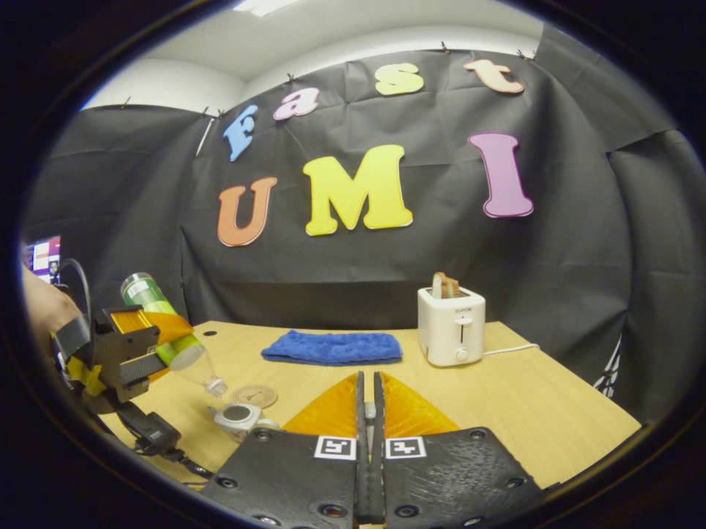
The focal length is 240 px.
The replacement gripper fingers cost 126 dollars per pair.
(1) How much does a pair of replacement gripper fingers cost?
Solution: 126 dollars
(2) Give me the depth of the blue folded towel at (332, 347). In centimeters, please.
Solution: 57.7 centimetres
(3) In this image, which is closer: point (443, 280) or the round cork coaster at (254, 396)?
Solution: The round cork coaster at (254, 396)
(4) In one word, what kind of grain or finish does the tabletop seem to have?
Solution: Wood
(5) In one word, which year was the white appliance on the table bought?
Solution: Unknown
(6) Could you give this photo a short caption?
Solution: Robot grippers at a wooden table
